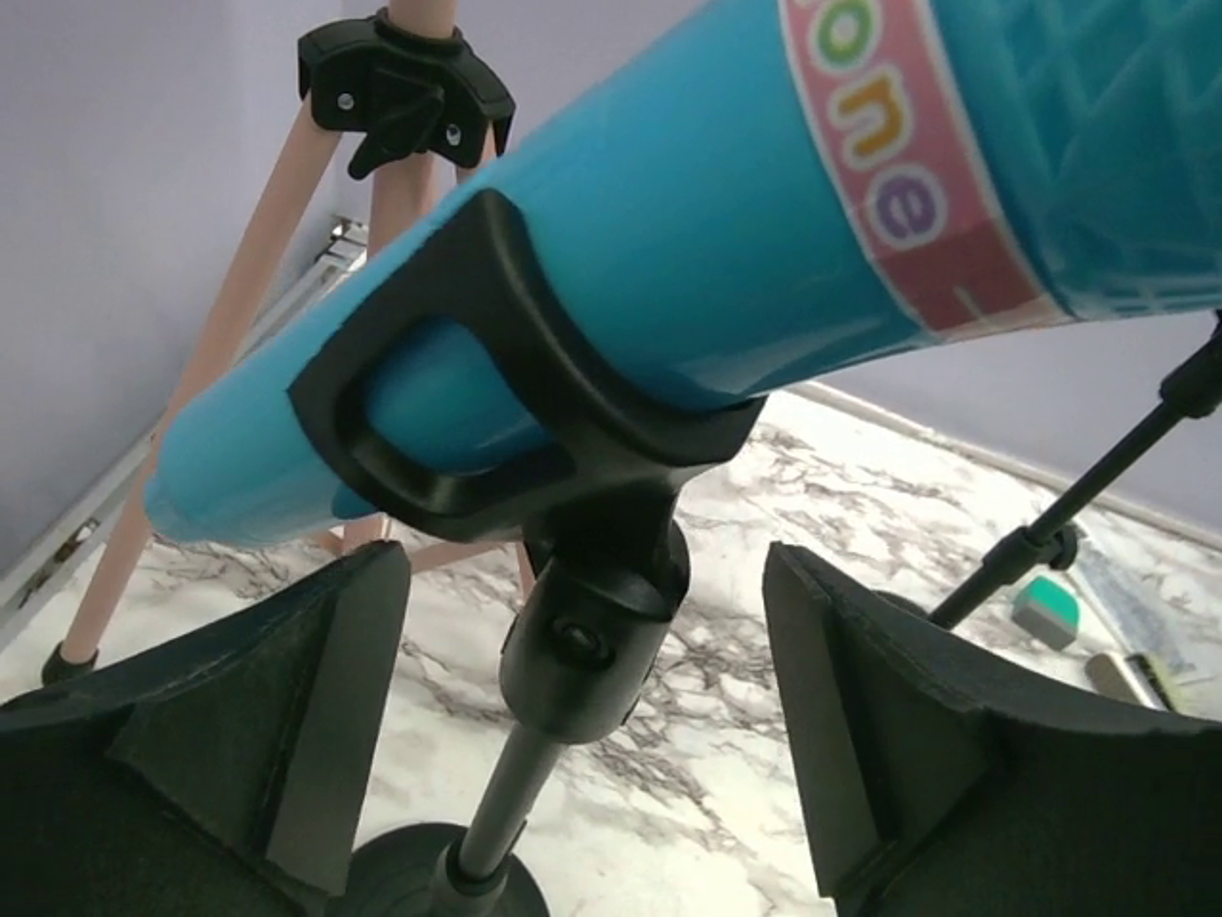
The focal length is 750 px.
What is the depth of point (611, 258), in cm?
6.3
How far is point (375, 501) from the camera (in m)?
0.09
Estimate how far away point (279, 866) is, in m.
0.09
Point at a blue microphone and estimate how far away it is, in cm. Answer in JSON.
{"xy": [816, 186], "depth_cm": 5.4}
